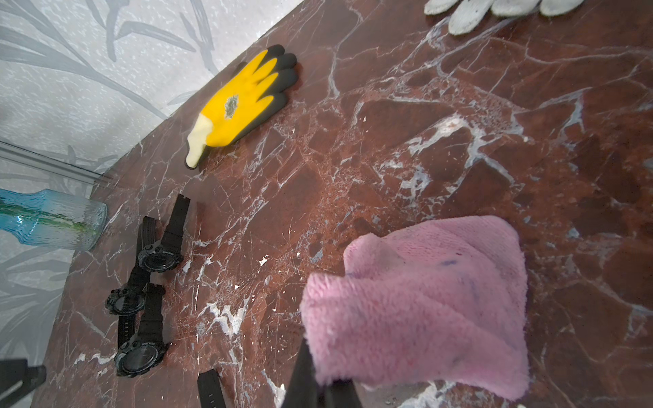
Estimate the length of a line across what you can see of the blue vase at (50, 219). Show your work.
Actual size ≈ 12.0 cm
Opposite edges: (48, 246), (54, 191)
Size in the image = √((54 − 48)² + (246 − 191)²) = 55 px
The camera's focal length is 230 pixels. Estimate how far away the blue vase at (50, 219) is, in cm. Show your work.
Distance = focal length × actual size ÷ size in the image = 230 × 12.0 ÷ 55 = 50.2 cm
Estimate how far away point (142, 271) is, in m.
0.38
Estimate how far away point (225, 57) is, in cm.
49.1
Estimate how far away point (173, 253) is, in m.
0.34
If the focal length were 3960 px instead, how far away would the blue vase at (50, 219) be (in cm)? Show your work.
Distance = focal length × actual size ÷ size in the image = 3960 × 12.0 ÷ 55 = 864.0 cm
